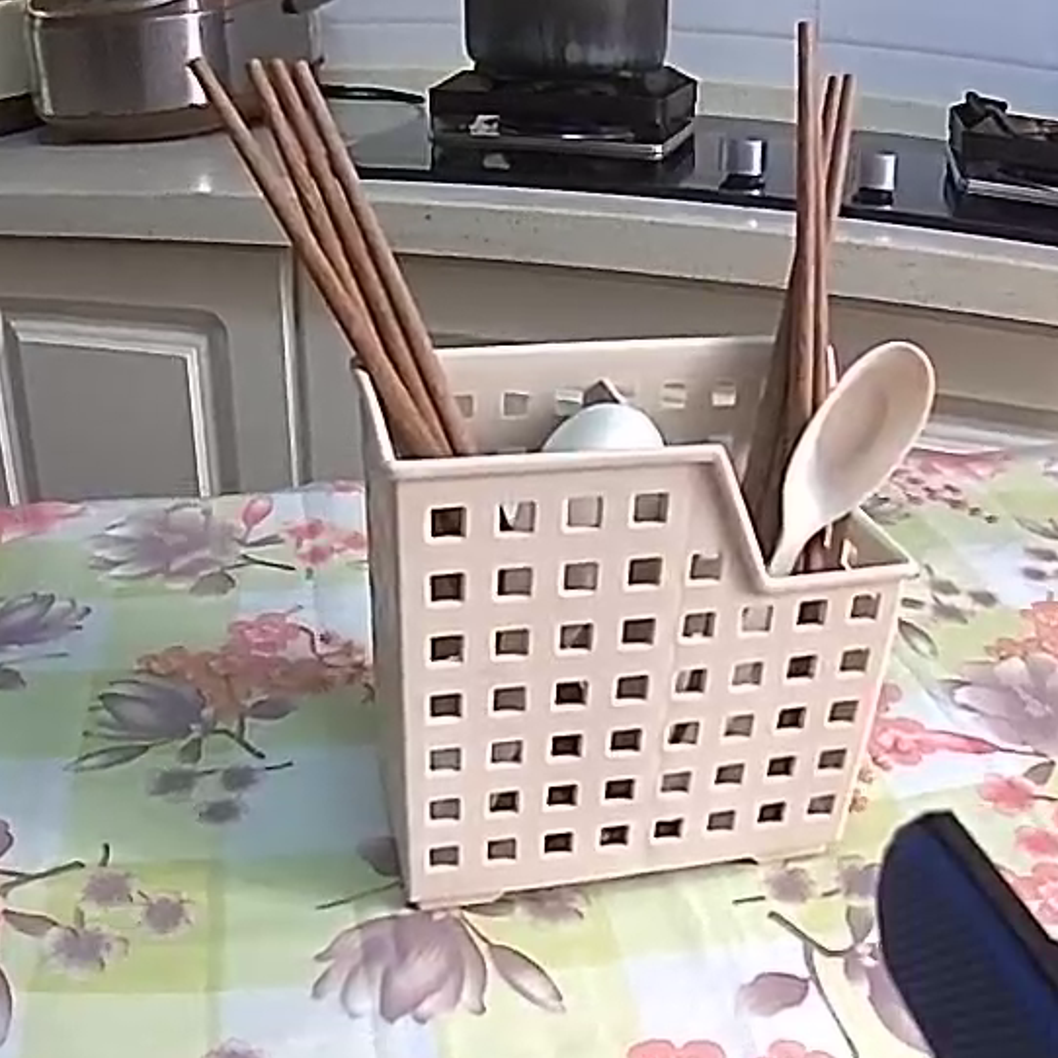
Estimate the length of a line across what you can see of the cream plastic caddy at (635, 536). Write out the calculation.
Actual span ≈ 16.0 cm
Edge pixels: (623, 343), (658, 869)
Span in the image = √((658 − 623)² + (869 − 343)²) = 527 px
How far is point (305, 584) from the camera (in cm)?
53.1
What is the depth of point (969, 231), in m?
0.772
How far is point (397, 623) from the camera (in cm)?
30.4
